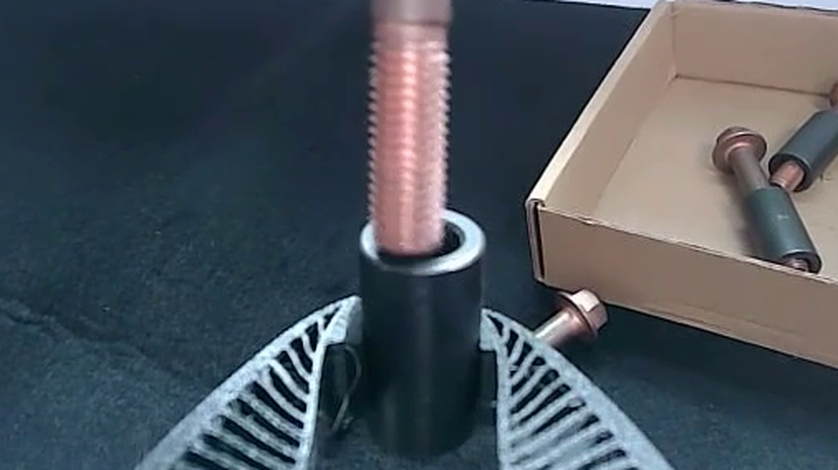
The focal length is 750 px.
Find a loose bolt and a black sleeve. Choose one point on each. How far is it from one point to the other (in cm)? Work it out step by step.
Loose bolt: at (567, 313), depth ≈ 25.0 cm
Black sleeve: at (421, 366), depth ≈ 11.7 cm
Difference across the image ≈ 4.8 cm
Depth difference = 25.0 − 11.7 = 13.3 cm
Distance = √(difference across the image² + depth difference²) = √(4.8² + 13.3²) = 14.1 cm
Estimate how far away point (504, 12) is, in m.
0.44
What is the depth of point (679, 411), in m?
0.23
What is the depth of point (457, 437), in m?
0.12
